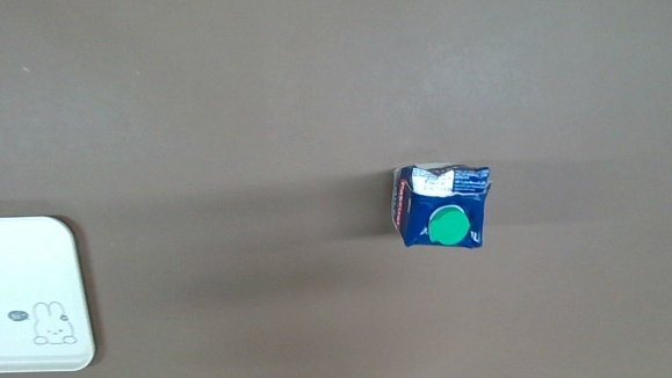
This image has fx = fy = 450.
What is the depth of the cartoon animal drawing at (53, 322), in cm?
63.0
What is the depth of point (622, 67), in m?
0.526
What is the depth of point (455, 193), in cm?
36.5
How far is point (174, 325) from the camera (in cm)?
61.6
